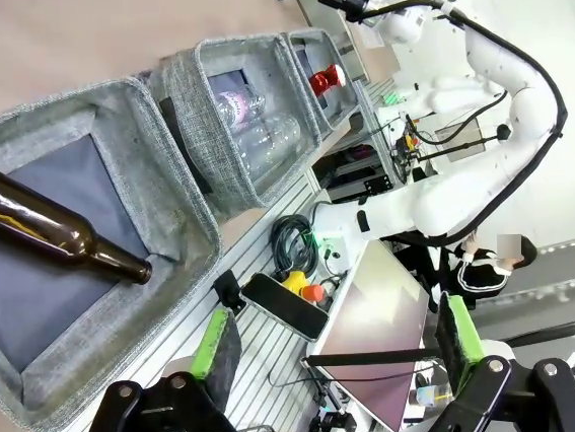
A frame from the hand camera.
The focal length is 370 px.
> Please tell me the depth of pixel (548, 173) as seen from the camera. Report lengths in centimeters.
Roughly 284.0 cm from the viewpoint.
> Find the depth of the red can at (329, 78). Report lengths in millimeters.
Its depth is about 733 mm.
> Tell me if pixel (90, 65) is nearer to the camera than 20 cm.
Nope
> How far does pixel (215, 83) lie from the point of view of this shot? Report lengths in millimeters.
Its depth is about 557 mm.
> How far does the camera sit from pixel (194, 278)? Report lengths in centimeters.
37.6 cm, roughly.
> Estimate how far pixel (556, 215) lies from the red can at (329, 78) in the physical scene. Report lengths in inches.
They're about 133.9 in apart.
